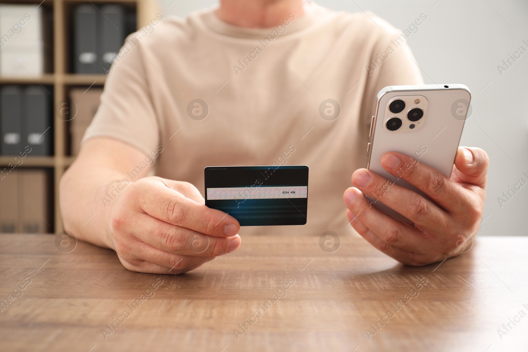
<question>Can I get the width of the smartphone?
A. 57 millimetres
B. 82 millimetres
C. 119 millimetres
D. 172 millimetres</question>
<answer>B.</answer>
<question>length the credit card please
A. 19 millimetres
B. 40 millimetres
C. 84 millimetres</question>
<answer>C.</answer>
